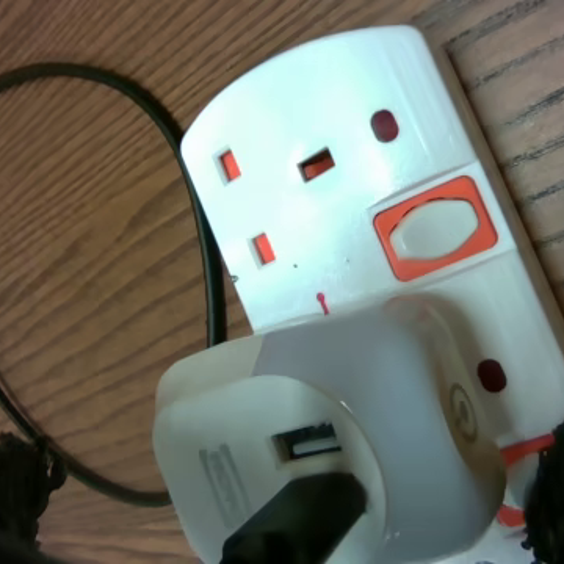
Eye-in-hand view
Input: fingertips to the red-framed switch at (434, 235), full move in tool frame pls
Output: 2.8 centimetres right, 3.6 centimetres up and 2.6 centimetres forward in the gripper frame.
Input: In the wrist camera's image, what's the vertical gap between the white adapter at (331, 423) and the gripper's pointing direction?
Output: You need 1.6 centimetres up.
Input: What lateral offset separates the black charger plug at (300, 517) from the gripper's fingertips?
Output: Around 0.1 centimetres right.
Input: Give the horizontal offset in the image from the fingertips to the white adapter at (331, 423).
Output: Roughly 0.6 centimetres right for the white adapter at (331, 423).
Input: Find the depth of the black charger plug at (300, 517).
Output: Maybe 7.1 centimetres.
